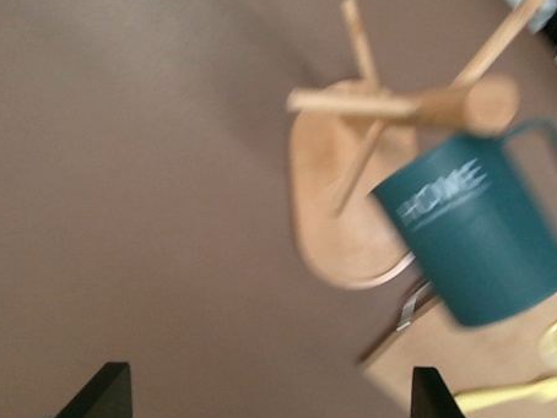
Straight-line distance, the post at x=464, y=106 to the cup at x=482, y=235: 2.7 inches.
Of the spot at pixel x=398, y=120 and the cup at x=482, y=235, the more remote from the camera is the spot at pixel x=398, y=120.
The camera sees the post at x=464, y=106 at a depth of 8.7 inches.
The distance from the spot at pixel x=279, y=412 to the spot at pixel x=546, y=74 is 19.1 inches.
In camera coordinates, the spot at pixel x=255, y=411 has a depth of 21.4 inches.
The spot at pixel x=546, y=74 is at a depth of 19.9 inches.
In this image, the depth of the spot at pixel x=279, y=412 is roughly 21.5 inches.
